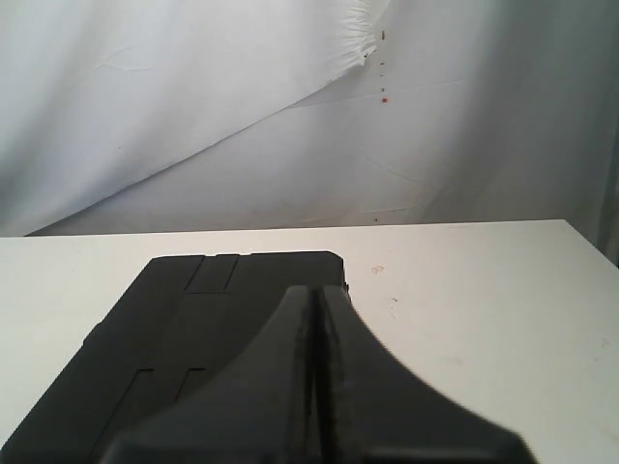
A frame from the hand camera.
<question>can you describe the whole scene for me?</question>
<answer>a flat black object with grooves in its surface lies on a pale, off-white tabletop. a wrinkled whitish sheet hangs behind the table, and a dark, blurry gripper shape pokes in from the bottom. the rest of the table looks mostly bare.</answer>
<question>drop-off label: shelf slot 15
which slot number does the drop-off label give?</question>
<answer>the label says slot 15.</answer>
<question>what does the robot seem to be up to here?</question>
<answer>unclear, maybe approaching the black panel</answer>
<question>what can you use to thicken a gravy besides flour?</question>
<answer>cornstarch mixed with cold water</answer>
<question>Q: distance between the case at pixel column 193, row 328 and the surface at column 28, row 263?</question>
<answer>38 centimeters.</answer>
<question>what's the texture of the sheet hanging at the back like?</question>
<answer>wrinkled, with soft folds</answer>
